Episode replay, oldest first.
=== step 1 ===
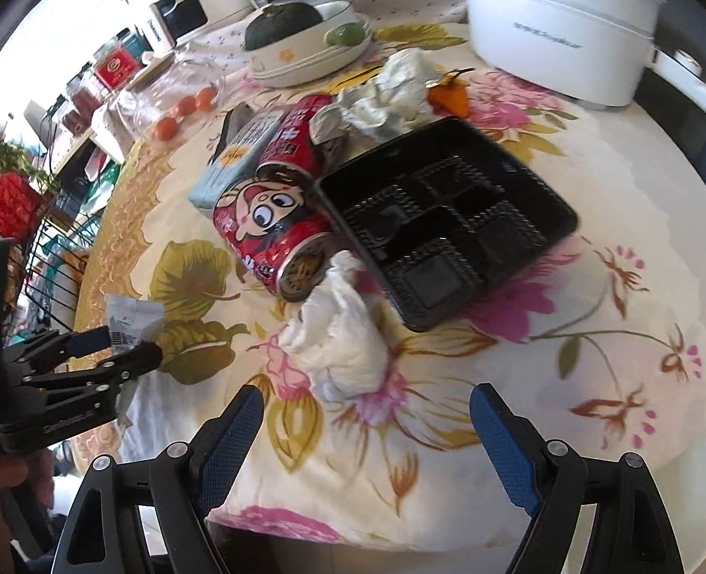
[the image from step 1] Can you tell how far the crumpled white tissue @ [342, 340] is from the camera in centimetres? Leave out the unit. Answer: 13.3
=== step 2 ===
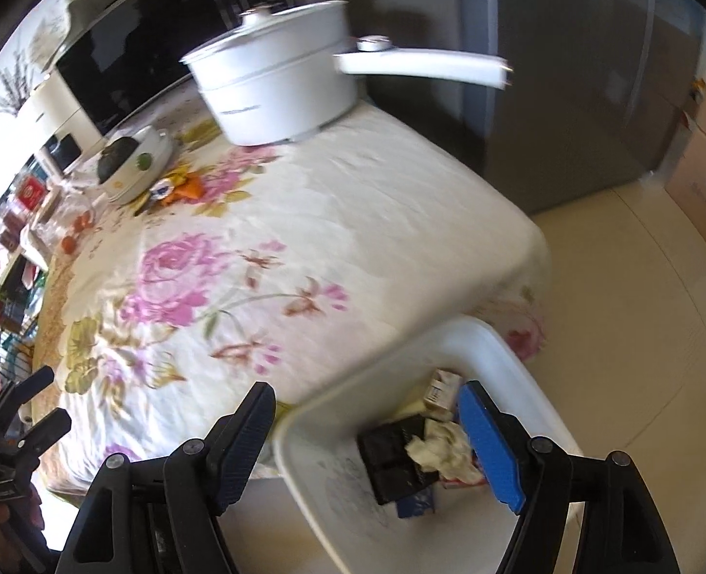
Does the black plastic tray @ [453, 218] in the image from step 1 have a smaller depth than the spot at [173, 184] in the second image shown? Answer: yes
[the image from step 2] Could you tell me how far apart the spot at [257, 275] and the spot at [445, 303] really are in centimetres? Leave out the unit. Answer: 16.3
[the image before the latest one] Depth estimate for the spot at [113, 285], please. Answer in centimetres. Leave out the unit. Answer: 25.9
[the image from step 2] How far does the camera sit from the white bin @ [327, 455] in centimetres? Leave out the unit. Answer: 30.8
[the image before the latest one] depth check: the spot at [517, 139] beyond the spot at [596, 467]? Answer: yes
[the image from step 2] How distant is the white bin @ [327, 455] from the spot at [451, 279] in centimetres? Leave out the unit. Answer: 24.6
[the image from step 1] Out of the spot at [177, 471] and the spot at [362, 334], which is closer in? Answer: spot at [177, 471]
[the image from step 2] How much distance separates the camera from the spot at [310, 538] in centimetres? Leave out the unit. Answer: 37.9
